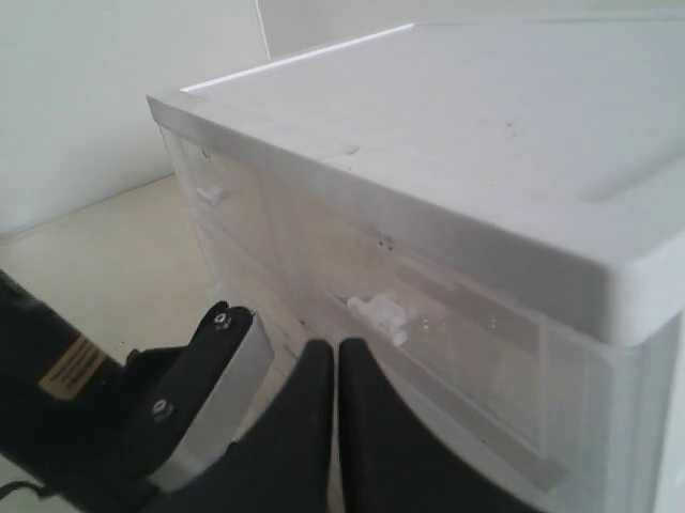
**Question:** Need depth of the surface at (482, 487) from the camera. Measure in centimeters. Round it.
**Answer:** 6

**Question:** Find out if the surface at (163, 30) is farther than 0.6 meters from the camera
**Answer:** Yes.

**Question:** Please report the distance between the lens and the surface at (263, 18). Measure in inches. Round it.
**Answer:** 40

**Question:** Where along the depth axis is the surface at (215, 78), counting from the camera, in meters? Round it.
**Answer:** 0.35

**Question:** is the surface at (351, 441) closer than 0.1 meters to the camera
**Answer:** Yes.

